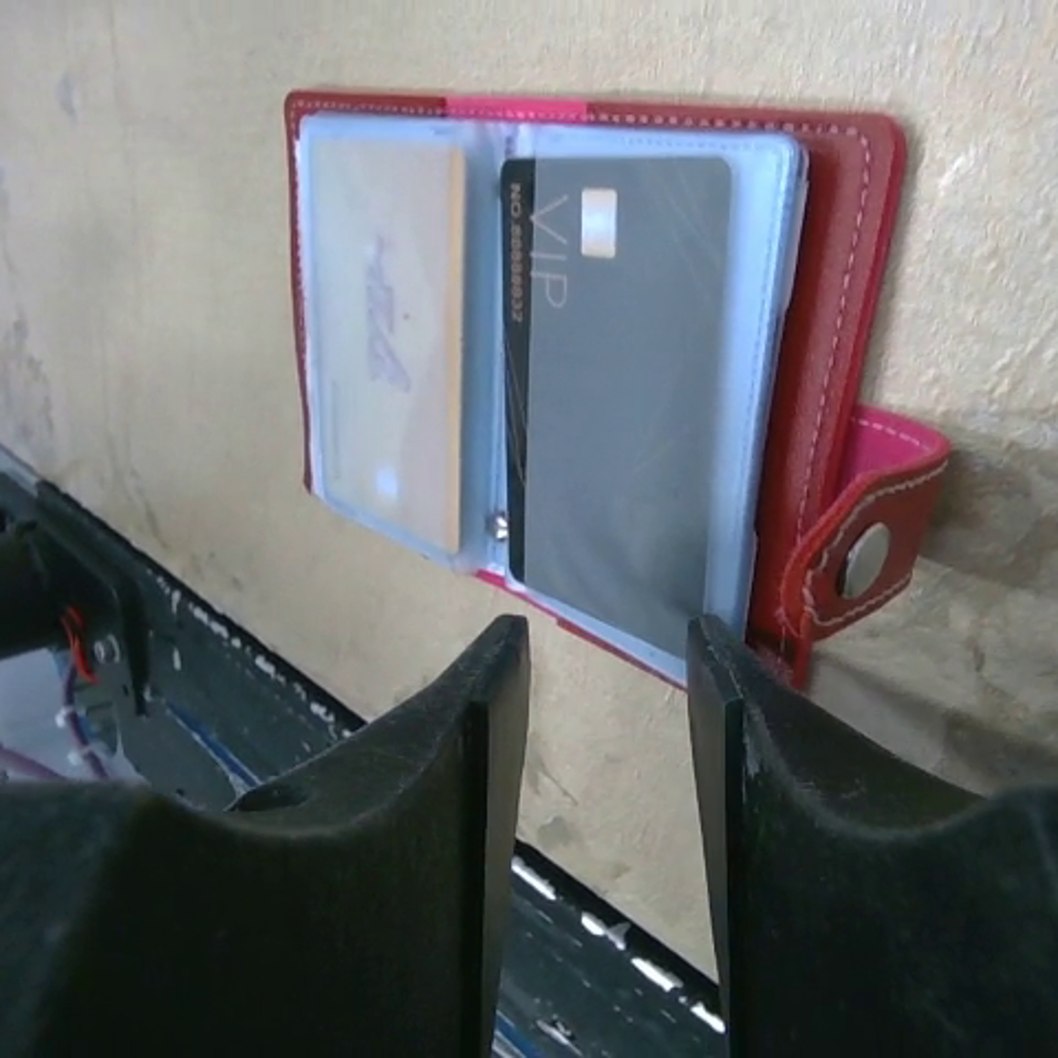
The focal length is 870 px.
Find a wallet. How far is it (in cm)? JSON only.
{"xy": [583, 318], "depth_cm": 15.5}
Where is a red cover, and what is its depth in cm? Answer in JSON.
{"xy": [827, 446], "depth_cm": 13.5}
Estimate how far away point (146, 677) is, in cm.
40.3
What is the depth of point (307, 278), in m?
0.21
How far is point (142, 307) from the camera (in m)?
0.31
